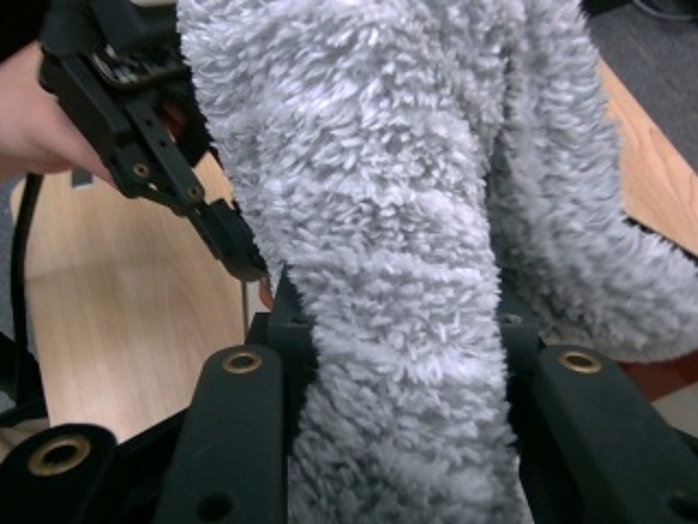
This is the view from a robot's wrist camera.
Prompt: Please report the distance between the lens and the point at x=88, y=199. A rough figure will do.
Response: It's about 45 cm away.

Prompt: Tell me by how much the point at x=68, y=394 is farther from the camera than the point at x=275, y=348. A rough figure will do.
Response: Roughly 31 cm farther from the camera.

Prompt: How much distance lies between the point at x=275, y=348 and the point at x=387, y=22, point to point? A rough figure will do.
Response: I get 5 cm.

